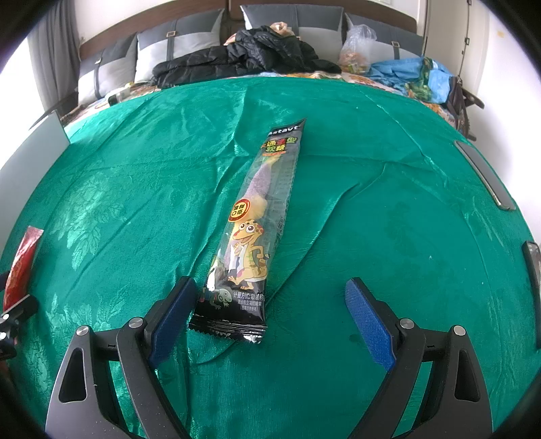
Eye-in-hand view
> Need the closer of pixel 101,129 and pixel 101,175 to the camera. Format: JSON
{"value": "pixel 101,175"}
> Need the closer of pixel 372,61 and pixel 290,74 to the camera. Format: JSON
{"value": "pixel 290,74"}
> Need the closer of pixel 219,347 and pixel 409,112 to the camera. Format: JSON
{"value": "pixel 219,347"}
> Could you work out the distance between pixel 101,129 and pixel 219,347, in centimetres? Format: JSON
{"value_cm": 46}
